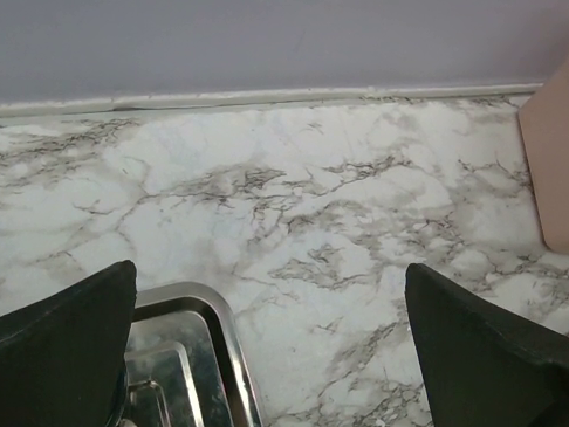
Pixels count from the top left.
> What's the depth of the point at (x=43, y=2) in this frame?
12.5 in.
> Guess how far the point at (x=93, y=146) is from the lens.
15.6 in.
> Now find how far the point at (x=43, y=2) is from the point at (x=231, y=62).
6.3 in.
> From where the camera stands, is the point at (x=255, y=0) or the point at (x=231, y=62) closer?
The point at (x=255, y=0).
